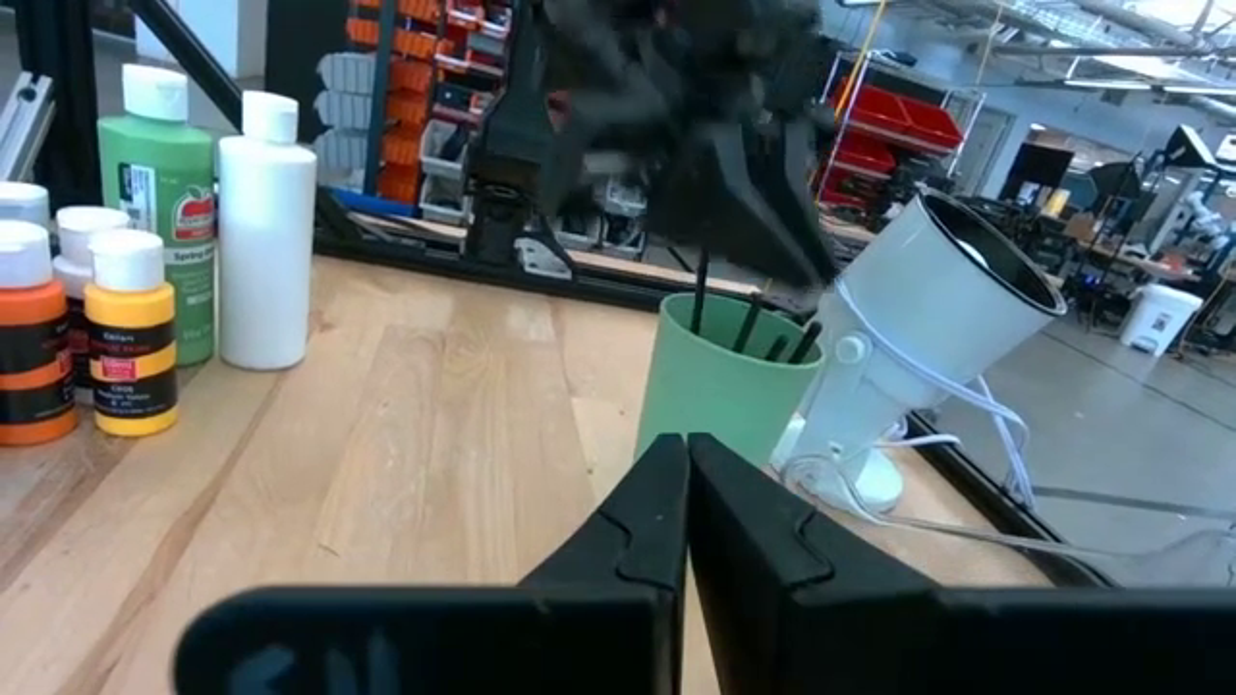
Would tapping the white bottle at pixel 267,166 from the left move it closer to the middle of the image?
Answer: yes
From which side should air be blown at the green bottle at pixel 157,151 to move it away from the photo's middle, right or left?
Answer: right
